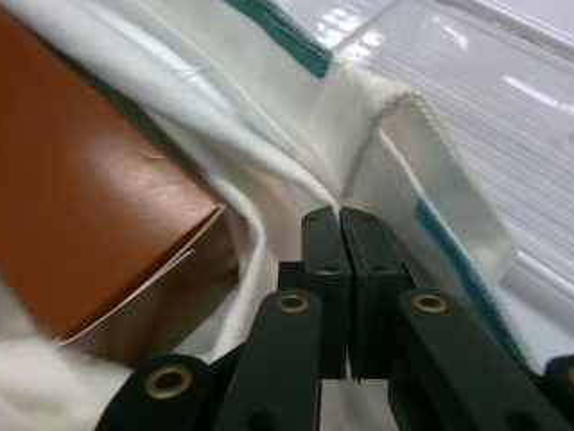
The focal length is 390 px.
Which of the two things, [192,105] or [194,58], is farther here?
[194,58]

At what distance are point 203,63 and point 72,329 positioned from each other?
9.5 centimetres

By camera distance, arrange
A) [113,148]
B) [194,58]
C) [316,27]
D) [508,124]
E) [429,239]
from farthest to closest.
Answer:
[316,27]
[508,124]
[194,58]
[113,148]
[429,239]

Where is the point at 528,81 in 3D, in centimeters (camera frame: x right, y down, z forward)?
(13.0, -7.2, 20.3)

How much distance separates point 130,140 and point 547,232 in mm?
163

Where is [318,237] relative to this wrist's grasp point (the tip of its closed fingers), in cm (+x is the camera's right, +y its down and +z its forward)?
(-0.6, -0.1, -2.4)

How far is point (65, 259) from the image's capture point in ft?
0.316

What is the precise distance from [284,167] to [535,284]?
11.5 centimetres

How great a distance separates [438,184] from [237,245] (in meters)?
0.053

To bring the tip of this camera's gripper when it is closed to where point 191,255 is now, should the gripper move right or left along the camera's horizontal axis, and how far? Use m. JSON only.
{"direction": "left", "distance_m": 0.038}

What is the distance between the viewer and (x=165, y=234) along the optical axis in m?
0.098

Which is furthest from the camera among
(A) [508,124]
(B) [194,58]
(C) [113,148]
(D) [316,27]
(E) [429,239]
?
(D) [316,27]

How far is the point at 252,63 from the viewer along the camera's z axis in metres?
0.123

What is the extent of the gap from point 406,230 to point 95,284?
0.074 meters

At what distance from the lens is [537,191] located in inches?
6.63

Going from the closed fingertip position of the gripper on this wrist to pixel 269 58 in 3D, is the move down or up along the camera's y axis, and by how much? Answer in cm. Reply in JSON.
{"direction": "up", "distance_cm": 5.7}

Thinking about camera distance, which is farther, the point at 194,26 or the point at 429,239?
the point at 194,26

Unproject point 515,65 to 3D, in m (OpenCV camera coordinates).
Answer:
(0.127, -0.083, 0.209)

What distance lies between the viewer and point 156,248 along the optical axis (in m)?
0.097

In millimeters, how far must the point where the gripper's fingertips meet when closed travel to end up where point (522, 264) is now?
91

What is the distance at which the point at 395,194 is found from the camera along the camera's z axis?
8.9cm

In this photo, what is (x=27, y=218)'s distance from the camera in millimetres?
101

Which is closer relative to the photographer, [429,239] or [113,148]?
[429,239]

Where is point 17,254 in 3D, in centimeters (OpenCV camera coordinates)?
(-6.6, 0.9, 9.7)

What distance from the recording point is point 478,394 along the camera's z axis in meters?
0.049

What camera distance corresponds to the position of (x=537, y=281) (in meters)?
0.148

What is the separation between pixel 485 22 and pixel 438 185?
0.651 ft
